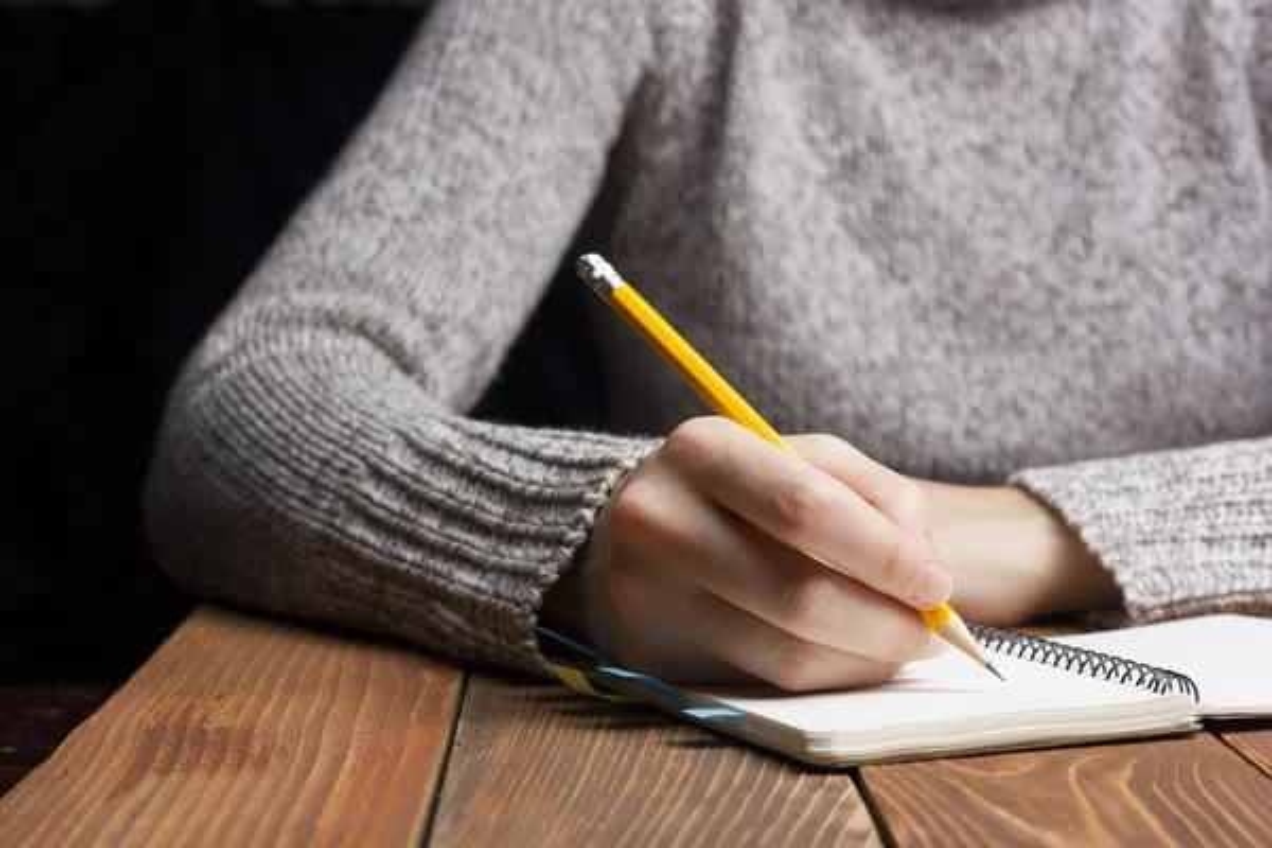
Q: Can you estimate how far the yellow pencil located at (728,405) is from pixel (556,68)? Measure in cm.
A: That's roughly 27.0 cm.
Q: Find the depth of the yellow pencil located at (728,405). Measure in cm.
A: I'd say 54.9 cm.
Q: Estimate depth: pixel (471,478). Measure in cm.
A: Approximately 62.1 cm.
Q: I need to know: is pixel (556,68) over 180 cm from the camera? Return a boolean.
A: False
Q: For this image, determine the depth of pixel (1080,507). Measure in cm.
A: 66.0 cm.
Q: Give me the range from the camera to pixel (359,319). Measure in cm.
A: Roughly 71.6 cm from the viewpoint.
